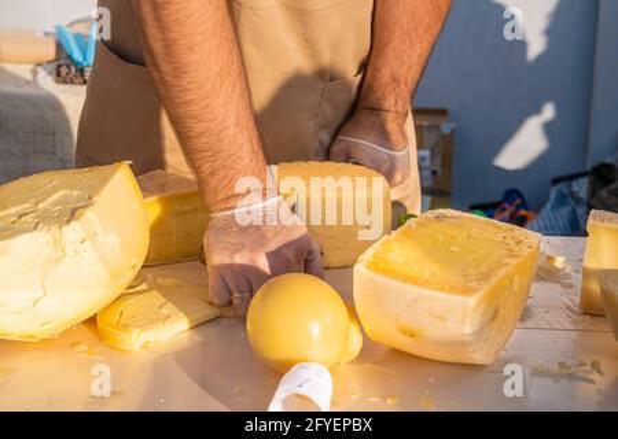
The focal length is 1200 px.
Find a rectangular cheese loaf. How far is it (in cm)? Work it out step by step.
Pixel: (447, 286)
Edges: (356, 306), (534, 265)
Apparent span = √((534 - 356)² + (306 - 265)²) = 183 px
Physical span ≈ 16.1 cm
Distance = focal length · physical span / apparent span = 1200 · 16.1 / 183 = 105.6 cm
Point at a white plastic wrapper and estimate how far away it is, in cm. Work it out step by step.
Pixel: (304, 387)
Edges: (271, 401), (331, 377)
Apparent span = √((331 - 271)² + (401 - 377)²) = 65 px
Physical span ≈ 5.2 cm
Distance = focal length · physical span / apparent span = 1200 · 5.2 / 65 = 96.0 cm
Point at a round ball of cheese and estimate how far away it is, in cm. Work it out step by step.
Pixel: (301, 324)
Edges: (249, 309), (361, 340)
Apparent span = √((361 - 249)² + (340 - 309)²) = 116 px
Physical span ≈ 9.9 cm
Distance = focal length · physical span / apparent span = 1200 · 9.9 / 116 = 102.4 cm
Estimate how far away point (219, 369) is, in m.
1.059
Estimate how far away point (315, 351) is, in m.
1.009
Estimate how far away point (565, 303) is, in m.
1.198
